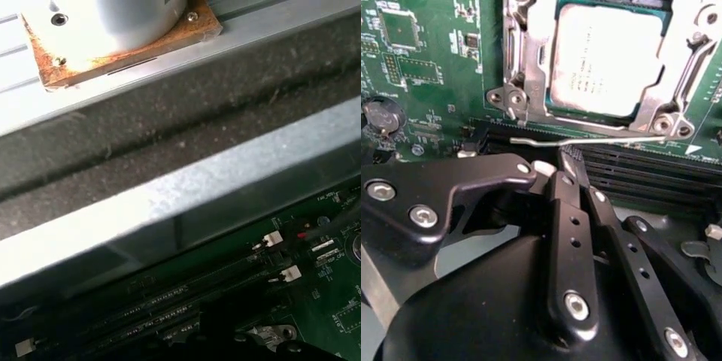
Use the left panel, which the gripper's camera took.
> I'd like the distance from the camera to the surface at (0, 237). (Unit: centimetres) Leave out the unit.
3.5
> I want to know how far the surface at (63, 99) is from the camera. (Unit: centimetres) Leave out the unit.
24.3
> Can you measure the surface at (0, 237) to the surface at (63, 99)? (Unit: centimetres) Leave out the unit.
23.2
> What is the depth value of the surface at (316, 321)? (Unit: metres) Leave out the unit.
0.167
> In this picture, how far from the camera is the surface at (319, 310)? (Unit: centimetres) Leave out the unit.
16.9
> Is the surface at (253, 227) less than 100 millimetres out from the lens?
no
